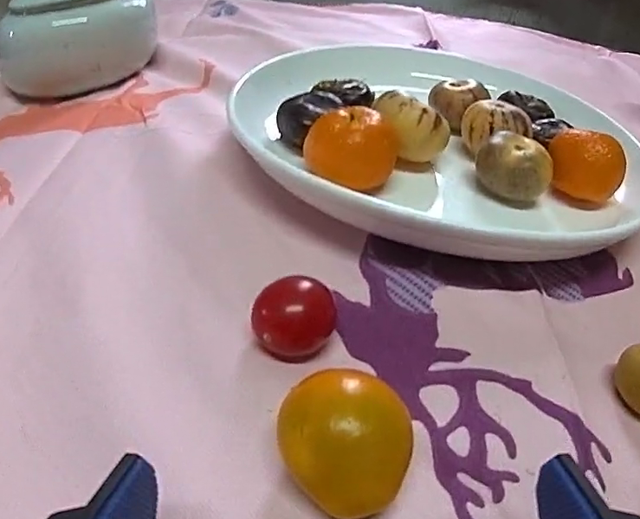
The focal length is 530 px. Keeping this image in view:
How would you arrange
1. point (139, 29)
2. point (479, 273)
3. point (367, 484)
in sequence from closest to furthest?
point (367, 484) → point (479, 273) → point (139, 29)

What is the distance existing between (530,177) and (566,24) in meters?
0.96

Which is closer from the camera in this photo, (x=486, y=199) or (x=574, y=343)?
(x=574, y=343)

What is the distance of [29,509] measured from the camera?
13.1 centimetres

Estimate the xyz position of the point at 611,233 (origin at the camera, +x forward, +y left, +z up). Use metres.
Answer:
(0.205, -0.125, 0.013)

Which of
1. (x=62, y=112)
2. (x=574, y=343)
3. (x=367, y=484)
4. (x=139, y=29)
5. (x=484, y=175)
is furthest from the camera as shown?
(x=139, y=29)

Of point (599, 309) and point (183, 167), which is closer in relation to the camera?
point (599, 309)

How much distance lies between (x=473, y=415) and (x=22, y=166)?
10.90 inches

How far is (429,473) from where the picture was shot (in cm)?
15.3

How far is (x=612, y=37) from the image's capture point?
978 millimetres

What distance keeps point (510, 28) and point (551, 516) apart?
61.6cm

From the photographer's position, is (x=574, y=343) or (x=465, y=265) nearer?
(x=574, y=343)

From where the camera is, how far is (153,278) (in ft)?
0.70

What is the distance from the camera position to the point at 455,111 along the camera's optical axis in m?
0.32

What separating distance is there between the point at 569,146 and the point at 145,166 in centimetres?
23.0

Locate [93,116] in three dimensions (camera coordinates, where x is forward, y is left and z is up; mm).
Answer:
(332, 154, 100)

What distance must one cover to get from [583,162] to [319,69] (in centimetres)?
19.3

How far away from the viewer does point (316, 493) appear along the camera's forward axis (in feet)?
0.43

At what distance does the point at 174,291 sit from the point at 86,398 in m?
0.06

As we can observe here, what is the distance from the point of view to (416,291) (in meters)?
0.21

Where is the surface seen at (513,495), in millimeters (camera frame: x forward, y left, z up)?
(147, -60, -73)

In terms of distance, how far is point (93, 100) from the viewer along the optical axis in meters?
0.36

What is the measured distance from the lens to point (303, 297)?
0.598ft
